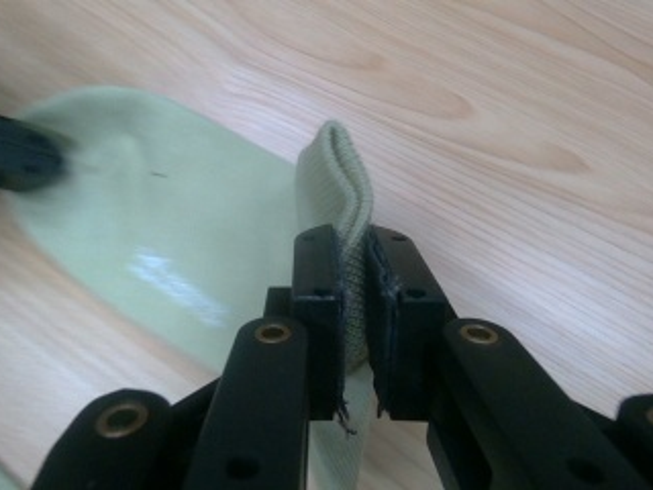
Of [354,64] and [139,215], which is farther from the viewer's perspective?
[354,64]

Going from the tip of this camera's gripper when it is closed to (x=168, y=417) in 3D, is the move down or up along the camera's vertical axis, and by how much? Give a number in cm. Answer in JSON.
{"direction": "down", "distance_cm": 1.6}

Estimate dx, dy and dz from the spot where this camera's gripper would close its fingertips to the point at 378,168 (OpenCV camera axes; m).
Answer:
(0.017, -0.037, 0.065)

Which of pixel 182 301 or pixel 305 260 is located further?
pixel 182 301

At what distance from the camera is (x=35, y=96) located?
18.4 centimetres

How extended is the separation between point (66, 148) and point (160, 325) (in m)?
0.082

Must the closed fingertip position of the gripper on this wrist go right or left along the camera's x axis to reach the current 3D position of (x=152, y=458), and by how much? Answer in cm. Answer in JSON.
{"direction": "left", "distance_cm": 2.4}

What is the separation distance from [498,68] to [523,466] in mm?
183

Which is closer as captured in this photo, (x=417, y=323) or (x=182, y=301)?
(x=417, y=323)

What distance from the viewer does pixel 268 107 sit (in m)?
0.185

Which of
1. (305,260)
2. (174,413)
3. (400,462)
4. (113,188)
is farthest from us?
(113,188)

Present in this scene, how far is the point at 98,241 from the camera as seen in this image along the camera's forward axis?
0.165m

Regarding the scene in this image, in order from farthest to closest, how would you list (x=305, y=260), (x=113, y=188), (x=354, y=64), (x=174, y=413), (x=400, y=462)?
(x=354, y=64), (x=113, y=188), (x=400, y=462), (x=305, y=260), (x=174, y=413)

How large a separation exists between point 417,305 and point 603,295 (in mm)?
125

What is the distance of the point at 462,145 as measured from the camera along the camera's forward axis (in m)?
0.181

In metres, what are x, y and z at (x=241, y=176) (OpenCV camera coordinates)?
(-0.034, -0.027, 0.175)

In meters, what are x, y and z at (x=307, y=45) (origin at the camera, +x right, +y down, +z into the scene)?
(-0.009, -0.088, 0.194)

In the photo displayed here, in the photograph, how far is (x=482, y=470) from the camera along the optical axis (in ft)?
0.207

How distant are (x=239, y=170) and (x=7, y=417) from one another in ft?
0.398

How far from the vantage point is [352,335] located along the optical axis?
9.7cm

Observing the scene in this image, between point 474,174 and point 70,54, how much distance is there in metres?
0.182

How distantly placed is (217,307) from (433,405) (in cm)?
10.0

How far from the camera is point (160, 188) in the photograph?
0.558 feet

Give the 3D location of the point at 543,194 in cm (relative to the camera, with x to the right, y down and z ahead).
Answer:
(8.4, -1.9, 17.6)

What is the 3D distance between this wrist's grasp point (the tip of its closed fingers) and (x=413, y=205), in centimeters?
7.2

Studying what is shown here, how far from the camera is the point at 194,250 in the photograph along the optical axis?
16.5 cm

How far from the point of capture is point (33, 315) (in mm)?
158
